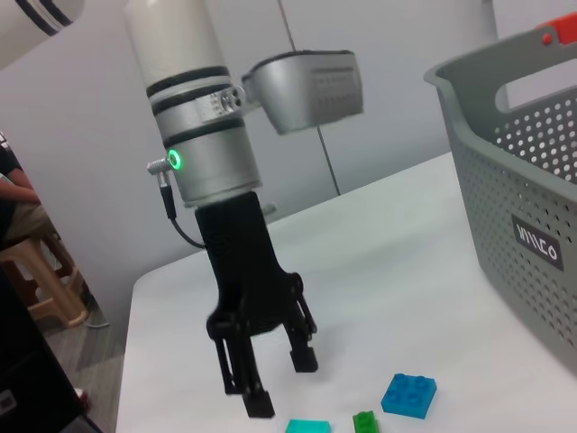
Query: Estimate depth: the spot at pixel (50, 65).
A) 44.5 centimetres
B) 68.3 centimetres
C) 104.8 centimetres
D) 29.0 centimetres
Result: B)
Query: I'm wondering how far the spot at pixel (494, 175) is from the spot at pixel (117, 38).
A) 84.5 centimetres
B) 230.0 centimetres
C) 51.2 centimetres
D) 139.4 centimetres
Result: C)
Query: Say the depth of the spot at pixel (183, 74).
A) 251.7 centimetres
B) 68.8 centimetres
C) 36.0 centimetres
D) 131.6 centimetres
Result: C)
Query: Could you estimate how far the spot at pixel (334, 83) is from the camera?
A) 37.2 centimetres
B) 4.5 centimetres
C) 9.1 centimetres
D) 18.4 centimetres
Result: A)
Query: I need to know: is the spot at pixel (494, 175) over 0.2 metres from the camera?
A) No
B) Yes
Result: B)
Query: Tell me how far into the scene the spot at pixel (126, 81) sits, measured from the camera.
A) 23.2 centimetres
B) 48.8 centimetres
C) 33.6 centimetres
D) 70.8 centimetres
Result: D)
